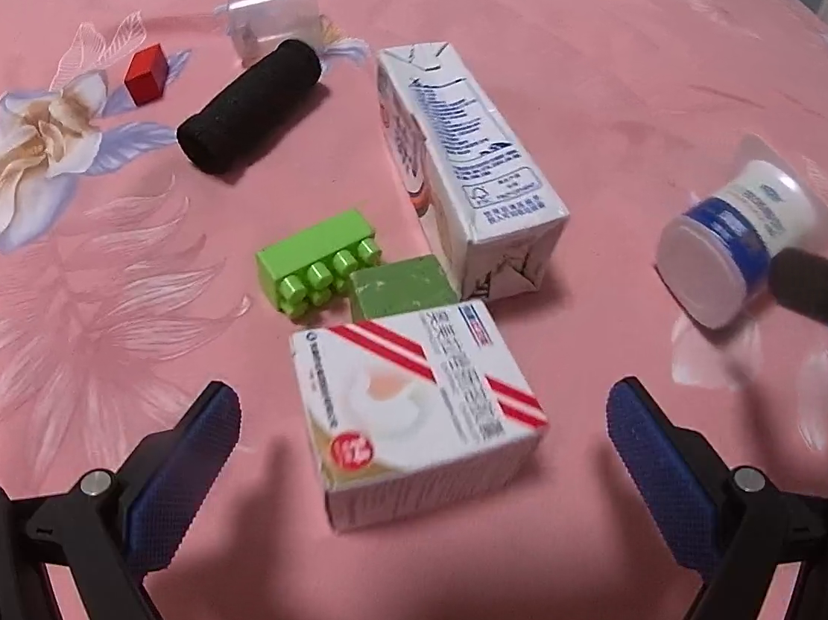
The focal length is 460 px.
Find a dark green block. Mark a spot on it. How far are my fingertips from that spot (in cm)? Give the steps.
Where the fingertips would meet: pixel (424, 377), depth: about 13.1 cm
Dark green block: pixel (402, 286), depth: about 14.3 cm
Forward = object depth - fingertip depth = 14.3 - 13.1 = 1.2 cm
Right of the fingertips: about -0.7 cm
Down from the fingertips: about -2.6 cm
Total distance = sqrt(forward^2 + right^2 + down^2) = sqrt(1.2^2 + (-0.7)^2 + (-2.6)^2) = 2.9 cm
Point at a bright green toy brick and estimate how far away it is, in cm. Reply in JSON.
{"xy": [317, 260], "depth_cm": 15.5}
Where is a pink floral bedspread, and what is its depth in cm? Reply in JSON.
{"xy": [570, 10], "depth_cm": 35.5}
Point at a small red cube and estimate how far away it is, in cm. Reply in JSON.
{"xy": [147, 75], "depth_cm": 22.5}
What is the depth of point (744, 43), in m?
0.39
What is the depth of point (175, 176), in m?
0.20
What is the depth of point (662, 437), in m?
0.08
